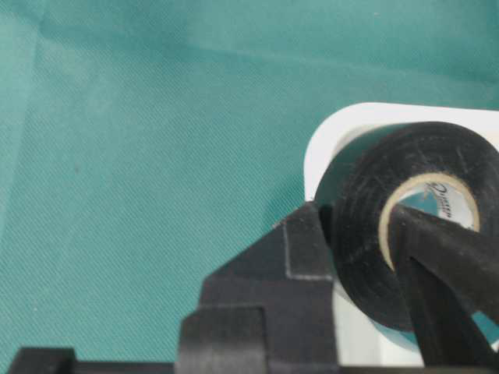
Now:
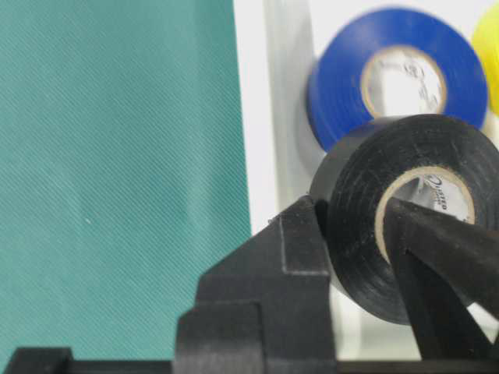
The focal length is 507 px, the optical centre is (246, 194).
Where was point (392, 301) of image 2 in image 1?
moved
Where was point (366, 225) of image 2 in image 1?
moved
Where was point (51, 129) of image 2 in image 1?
out of view
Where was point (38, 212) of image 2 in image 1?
out of view
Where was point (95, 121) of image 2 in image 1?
out of view
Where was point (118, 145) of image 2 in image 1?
out of view
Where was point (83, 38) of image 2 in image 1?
out of view
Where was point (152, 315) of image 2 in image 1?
out of view
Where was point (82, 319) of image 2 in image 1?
out of view
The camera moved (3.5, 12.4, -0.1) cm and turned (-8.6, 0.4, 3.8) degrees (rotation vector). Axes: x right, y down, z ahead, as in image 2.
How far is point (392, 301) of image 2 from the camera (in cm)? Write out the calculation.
Same point in image 1: it moved, so can't triangulate
Estimated depth ≈ 15.5 cm
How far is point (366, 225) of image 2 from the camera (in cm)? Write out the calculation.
Same point in image 1: it moved, so can't triangulate
Estimated depth ≈ 15.2 cm
